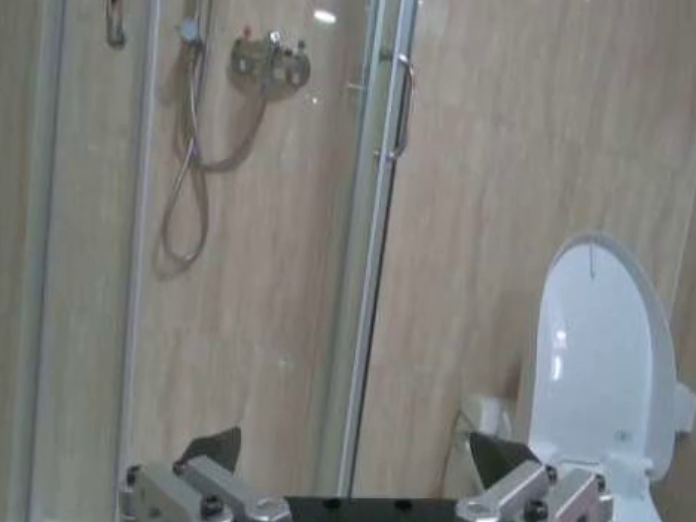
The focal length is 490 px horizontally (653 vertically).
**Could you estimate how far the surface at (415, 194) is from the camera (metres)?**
Approx. 1.440 metres

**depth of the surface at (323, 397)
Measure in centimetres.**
Approx. 139.9 centimetres

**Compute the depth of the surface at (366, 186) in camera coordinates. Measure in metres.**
Approx. 1.018 metres

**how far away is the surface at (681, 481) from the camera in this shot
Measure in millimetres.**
Approx. 1499 millimetres

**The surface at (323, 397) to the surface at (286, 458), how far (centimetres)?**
Approx. 17.4 centimetres

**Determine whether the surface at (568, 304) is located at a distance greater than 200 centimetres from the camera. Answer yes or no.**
No

